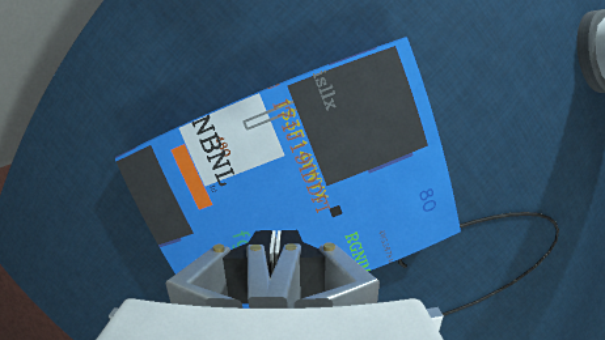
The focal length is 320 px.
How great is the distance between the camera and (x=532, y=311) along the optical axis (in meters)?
0.300

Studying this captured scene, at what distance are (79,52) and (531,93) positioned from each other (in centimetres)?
40.4

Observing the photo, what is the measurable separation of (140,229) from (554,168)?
1.321ft

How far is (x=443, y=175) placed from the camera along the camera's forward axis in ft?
0.696

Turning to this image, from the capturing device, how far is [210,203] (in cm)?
21.4

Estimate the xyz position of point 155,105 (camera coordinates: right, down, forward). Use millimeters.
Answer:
(-116, -50, 226)

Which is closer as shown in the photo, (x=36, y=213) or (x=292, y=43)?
(x=292, y=43)

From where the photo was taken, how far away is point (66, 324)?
0.969 ft

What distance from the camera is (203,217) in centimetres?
21.7

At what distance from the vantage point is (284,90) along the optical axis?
195 mm

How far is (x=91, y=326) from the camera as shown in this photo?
0.293m

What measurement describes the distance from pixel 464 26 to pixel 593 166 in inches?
9.18

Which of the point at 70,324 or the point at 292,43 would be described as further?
the point at 70,324

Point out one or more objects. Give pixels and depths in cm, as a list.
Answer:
- book (304,166): 20.8 cm

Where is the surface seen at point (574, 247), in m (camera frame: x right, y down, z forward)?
(0.330, 0.102, 0.277)

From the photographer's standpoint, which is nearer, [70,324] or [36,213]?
[36,213]

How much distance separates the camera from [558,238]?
271 millimetres

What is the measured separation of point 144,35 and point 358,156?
188 mm
